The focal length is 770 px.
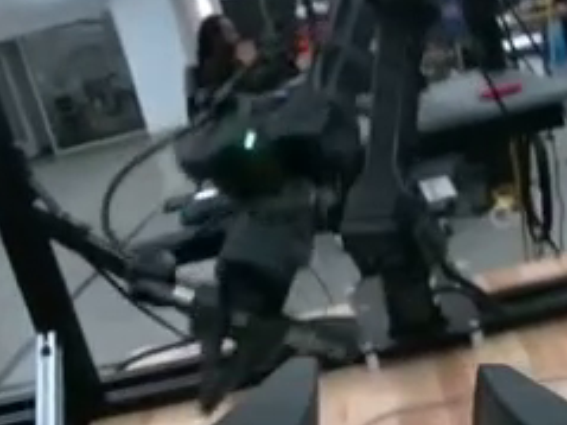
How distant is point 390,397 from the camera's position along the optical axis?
2.317ft

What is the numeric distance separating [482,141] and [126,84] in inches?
175.80

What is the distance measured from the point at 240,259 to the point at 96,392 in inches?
13.34

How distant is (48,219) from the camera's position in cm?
77.6

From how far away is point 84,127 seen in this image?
5444 millimetres

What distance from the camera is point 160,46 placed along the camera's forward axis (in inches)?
213.56

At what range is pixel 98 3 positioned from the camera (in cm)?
533.4

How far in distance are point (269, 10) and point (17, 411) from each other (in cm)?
462.1

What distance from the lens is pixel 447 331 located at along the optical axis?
0.770m

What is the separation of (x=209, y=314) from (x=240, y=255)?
0.051 meters

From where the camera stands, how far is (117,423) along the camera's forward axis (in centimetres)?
80.2

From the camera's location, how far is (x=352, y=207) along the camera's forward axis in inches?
28.55

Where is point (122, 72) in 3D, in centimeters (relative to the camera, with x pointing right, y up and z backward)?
(-109.1, 94.6, -541.0)

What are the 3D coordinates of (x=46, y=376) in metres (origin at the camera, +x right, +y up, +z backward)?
(-0.237, -0.165, -0.779)

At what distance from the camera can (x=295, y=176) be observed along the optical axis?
2.033ft

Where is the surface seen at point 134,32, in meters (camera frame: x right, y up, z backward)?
(-1.002, 1.211, -5.376)

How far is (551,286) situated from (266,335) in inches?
15.34

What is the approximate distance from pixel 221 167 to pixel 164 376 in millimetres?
357
